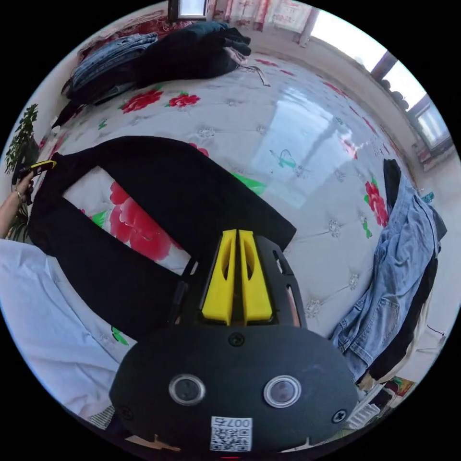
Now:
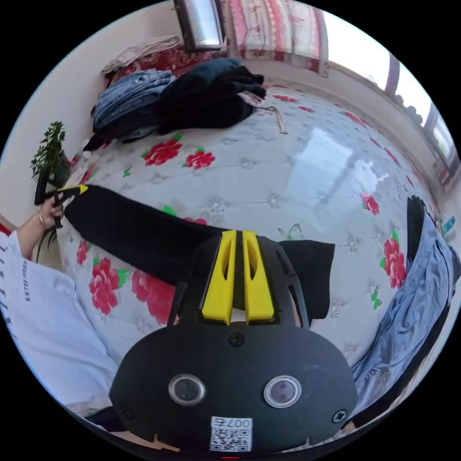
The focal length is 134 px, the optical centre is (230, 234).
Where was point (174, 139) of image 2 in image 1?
[154, 89]
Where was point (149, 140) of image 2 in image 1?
[126, 95]
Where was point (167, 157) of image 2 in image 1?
[148, 103]
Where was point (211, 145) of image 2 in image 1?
[195, 90]
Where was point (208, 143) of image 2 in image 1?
[192, 88]
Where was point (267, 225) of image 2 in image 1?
[258, 147]
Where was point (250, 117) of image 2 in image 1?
[232, 72]
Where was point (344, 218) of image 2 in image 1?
[328, 153]
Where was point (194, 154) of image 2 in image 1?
[178, 97]
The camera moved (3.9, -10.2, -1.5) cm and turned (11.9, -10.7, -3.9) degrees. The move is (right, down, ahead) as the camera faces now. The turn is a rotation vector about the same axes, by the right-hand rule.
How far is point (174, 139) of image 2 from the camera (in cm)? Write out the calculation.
Match in image 1: (154, 89)
Lens distortion: too large to triangulate
Estimated depth ~ 42.8 cm
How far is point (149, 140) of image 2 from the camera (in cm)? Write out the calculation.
Match in image 1: (126, 95)
Lens distortion: too large to triangulate
Estimated depth ~ 45.8 cm
